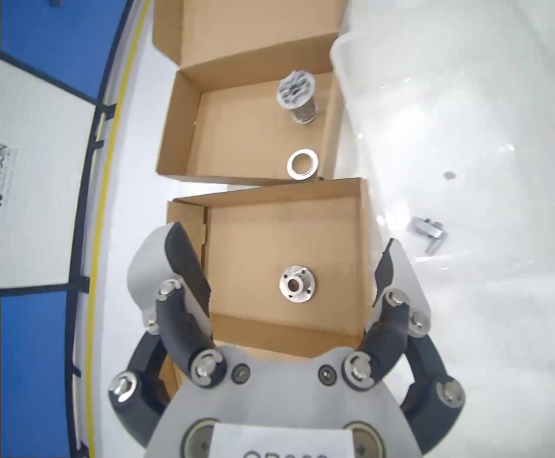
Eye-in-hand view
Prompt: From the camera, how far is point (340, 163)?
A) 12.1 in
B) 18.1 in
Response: A

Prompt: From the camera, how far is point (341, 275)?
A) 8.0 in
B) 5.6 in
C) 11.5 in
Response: C

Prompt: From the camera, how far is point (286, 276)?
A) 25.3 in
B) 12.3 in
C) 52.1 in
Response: B

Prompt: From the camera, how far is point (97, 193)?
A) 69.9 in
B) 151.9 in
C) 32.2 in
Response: C

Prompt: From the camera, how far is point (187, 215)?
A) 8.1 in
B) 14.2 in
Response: B

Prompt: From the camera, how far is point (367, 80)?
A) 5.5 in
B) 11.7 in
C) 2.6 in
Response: B

